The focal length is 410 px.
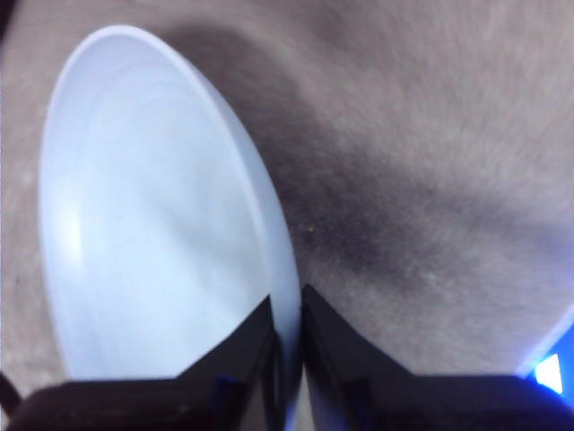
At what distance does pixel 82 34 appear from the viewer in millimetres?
241

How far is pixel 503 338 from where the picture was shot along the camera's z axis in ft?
0.51

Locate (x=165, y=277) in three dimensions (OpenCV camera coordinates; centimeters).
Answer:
(-6.2, 3.0, 19.9)

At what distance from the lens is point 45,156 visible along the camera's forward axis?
22.5 cm

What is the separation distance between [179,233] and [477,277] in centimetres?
12.9

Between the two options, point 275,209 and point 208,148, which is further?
point 208,148

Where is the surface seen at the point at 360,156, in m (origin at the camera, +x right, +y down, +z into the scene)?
(0.028, -0.025, 0.171)

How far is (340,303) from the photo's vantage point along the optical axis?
0.18m

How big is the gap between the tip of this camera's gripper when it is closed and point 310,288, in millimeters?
9

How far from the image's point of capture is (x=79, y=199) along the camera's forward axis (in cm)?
22.5

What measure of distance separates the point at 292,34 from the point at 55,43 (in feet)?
0.53

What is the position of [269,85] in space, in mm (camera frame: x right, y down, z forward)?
(-11, -60, 187)

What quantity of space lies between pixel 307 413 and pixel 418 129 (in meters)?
0.13

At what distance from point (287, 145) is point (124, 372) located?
0.468ft

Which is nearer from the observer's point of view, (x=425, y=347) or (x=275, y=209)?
(x=275, y=209)

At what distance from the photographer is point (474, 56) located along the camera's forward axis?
0.16 m

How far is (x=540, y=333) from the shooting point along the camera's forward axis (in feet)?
0.49

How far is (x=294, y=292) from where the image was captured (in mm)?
110

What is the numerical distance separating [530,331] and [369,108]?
105mm

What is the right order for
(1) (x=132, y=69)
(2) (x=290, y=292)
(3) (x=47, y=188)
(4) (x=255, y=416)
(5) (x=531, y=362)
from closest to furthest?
(4) (x=255, y=416) → (2) (x=290, y=292) → (5) (x=531, y=362) → (1) (x=132, y=69) → (3) (x=47, y=188)

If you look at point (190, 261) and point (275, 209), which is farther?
point (190, 261)

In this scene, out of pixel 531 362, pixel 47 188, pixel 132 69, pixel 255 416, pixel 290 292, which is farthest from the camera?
pixel 47 188

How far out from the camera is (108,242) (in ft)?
0.72

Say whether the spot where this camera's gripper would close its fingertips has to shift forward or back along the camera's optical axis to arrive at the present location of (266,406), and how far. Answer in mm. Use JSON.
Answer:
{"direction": "back", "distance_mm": 34}

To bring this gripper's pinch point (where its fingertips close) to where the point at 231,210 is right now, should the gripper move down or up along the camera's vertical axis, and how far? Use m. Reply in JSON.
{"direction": "up", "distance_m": 0.032}

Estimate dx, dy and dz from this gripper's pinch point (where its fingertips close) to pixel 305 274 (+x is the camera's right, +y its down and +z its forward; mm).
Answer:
(4, -3, 62)
